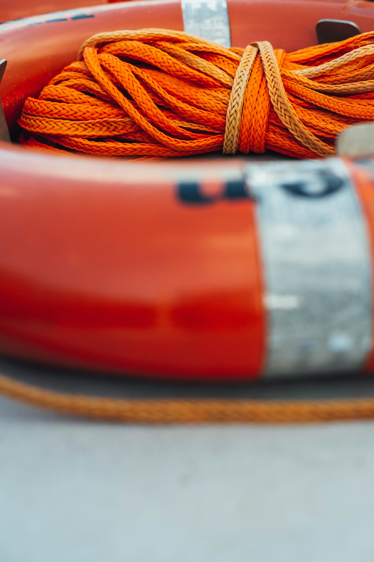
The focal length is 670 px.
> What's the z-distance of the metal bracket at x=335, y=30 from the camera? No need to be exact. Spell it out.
Fifty-six centimetres
